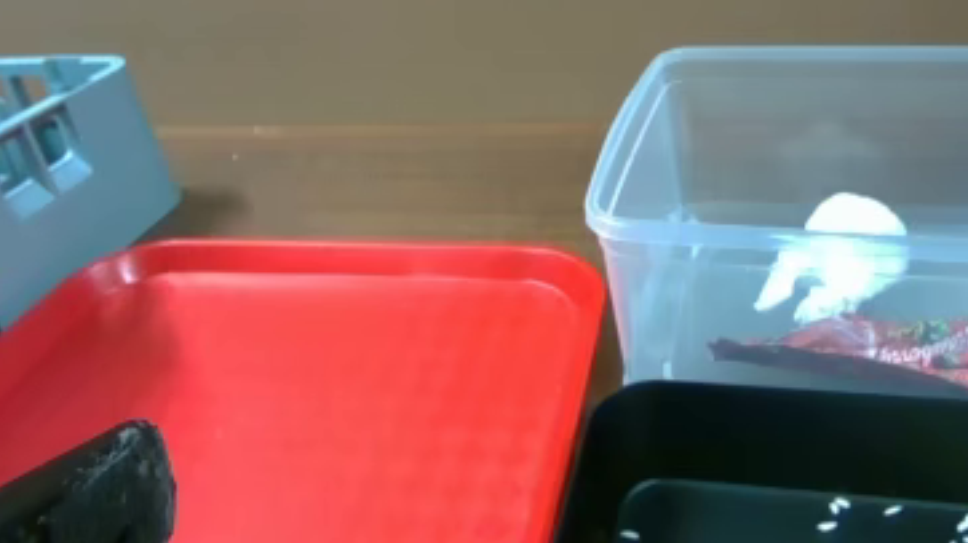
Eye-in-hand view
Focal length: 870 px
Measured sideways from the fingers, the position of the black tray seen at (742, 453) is 0.06 m to the right.
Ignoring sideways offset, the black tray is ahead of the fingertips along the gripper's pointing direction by 0.17 m.
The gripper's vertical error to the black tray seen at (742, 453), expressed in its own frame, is 0.16 m down.
